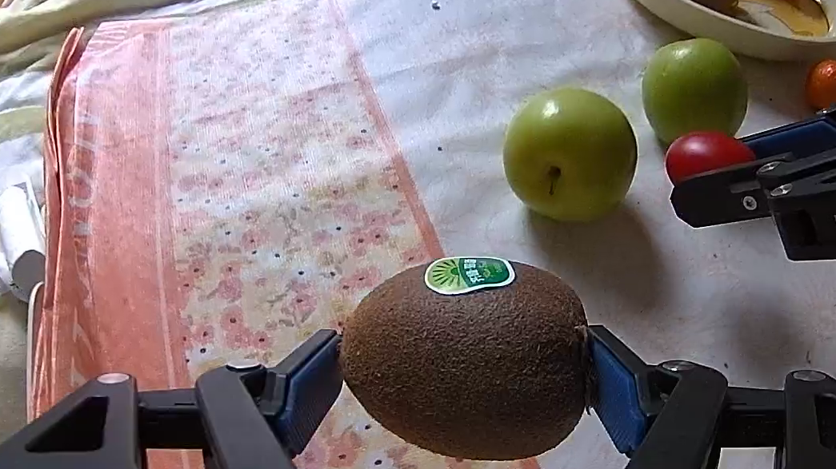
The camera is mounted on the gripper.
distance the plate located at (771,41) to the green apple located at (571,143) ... 18 cm
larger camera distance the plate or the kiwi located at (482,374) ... the plate
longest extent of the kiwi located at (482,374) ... 5 cm
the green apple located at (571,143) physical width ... 5 cm
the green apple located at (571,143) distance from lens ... 22 cm
